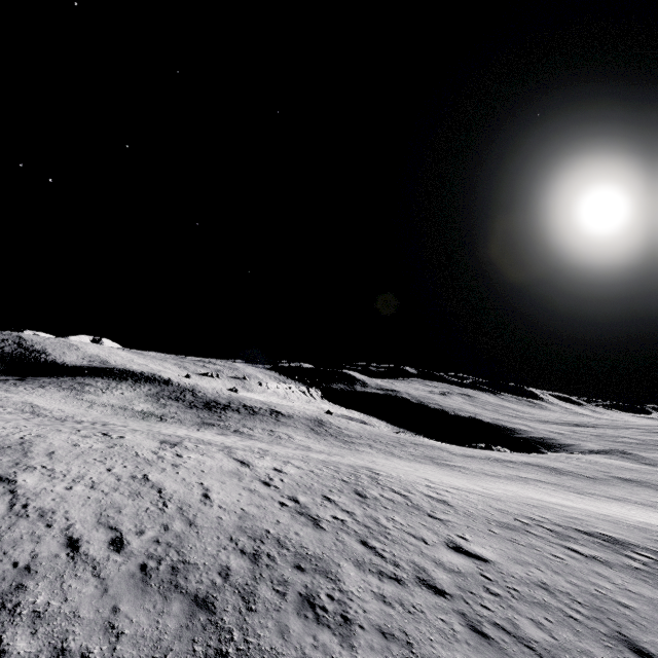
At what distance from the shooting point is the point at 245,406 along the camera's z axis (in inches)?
2662

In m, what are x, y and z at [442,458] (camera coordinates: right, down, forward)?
(16.34, 18.56, 47.31)

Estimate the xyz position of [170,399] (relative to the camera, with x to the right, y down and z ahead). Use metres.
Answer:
(-32.17, 14.26, 66.62)

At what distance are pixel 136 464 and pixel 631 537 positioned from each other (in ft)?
79.9

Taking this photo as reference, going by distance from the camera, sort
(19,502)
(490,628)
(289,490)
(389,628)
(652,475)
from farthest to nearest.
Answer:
(652,475)
(289,490)
(19,502)
(490,628)
(389,628)

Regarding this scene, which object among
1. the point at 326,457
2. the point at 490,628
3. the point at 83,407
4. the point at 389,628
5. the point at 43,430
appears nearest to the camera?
the point at 389,628

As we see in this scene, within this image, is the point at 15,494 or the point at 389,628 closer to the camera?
the point at 389,628

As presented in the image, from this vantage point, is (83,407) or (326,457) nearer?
(326,457)

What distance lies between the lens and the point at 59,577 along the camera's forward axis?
747 cm

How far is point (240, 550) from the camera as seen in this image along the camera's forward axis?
9.56 meters

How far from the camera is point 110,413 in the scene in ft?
155

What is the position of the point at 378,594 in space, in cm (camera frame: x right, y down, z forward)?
(131, 697, 863)

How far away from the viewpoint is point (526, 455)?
2461 inches

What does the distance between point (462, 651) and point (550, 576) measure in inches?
229

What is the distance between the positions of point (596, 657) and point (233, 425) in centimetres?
4873

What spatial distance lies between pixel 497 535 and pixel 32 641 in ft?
49.0

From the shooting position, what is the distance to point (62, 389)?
57.0 meters

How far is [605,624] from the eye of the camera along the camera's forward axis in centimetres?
887

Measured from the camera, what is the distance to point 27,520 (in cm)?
925

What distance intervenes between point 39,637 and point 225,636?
10.9ft

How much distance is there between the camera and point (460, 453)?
52.9 m

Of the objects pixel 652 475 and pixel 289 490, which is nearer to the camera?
pixel 289 490

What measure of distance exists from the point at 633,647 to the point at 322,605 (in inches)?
309
